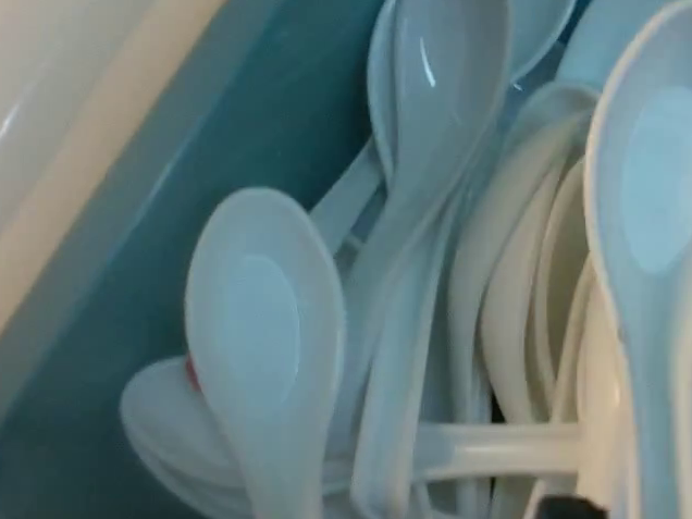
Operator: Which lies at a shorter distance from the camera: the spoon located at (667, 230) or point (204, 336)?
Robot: spoon located at (667, 230)
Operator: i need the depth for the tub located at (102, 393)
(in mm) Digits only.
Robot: 256
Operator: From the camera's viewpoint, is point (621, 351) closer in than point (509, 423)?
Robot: Yep.
